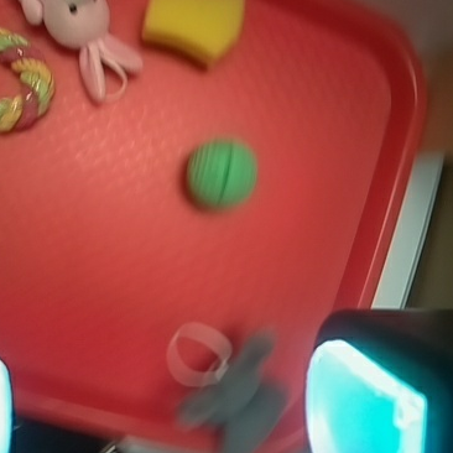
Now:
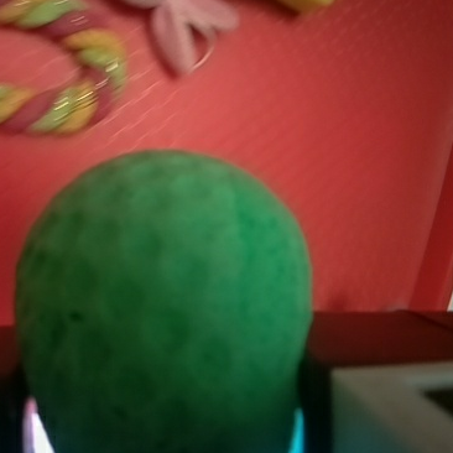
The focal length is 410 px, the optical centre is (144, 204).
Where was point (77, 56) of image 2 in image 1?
[19, 78]
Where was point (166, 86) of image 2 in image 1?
[87, 109]
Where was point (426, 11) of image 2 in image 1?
[337, 74]
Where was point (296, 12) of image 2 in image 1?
[204, 66]
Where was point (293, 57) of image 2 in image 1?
[201, 100]
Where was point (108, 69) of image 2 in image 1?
[35, 88]
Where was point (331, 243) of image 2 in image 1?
[232, 266]
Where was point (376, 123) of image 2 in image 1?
[282, 164]
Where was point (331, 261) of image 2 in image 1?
[232, 284]
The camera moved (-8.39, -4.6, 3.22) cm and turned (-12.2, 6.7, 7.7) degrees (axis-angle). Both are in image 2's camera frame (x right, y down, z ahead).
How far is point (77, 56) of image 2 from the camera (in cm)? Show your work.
In image 1: (19, 78)
Lens distortion: small
Corrected for the turn = (19, 78) rotated by (12.2, -6.7, -7.7) degrees = (-75, -10)
Shift in x = -75 - 77 = -152 px
Pixels from centre = -75 - 144 = -219 px
Depth = (focal length × move right - pixels from centre × move ahead) / shift = (410 × (-8.39) - (-219) × 3.22) / (-152) = (-3439.9 - (-705.18)) / (-152) = -2734.72 / (-152) = 18.0 cm
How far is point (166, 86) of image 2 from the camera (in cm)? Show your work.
In image 1: (87, 109)
Lens distortion: small
Corrected for the turn = (87, 109) rotated by (12.2, -6.7, -7.7) degrees = (11, 20)
Shift in x = 11 - 166 = -155 px
Pixels from centre = 11 - 144 = -133 px
Depth = (focal length × move right - pixels from centre × move ahead) / shift = (410 × (-8.39) - (-133) × 3.22) / (-155) = (-3439.9 - (-428.26)) / (-155) = -3011.64 / (-155) = 19.4 cm
